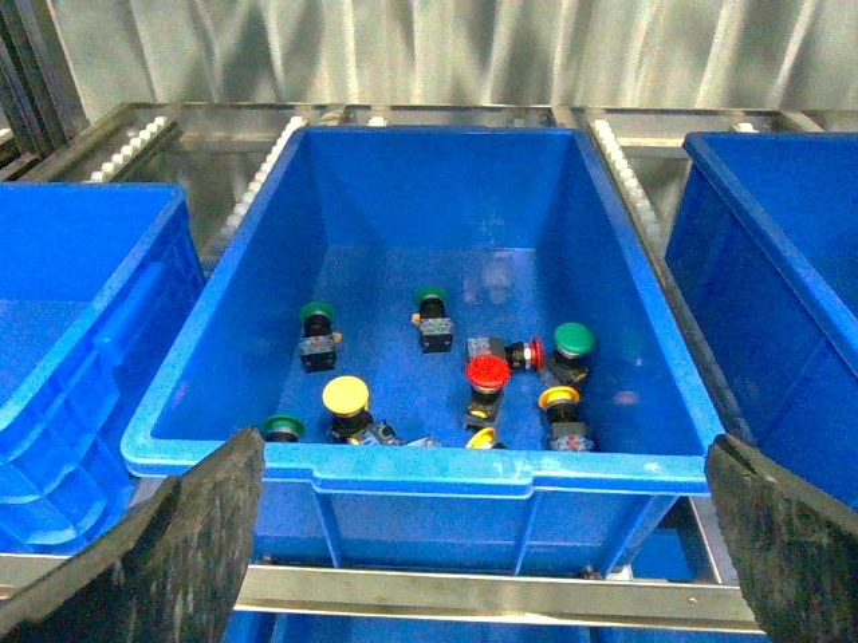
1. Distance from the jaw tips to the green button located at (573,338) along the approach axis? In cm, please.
36.8 centimeters
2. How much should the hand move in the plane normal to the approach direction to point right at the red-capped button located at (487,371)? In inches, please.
1.9 inches right, 8.5 inches down
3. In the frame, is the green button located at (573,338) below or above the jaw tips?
above
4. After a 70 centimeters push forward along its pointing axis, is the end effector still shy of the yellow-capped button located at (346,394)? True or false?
false
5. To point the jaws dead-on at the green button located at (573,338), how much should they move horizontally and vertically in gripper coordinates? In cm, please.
13.3 centimeters right, 19.8 centimeters down
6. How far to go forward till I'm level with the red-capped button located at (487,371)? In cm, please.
33.9 centimeters
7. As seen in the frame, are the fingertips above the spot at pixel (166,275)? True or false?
false
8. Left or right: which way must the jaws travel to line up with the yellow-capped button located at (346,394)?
left
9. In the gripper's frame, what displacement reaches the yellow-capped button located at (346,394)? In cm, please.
8.0 centimeters left, 21.8 centimeters down, 30.5 centimeters forward
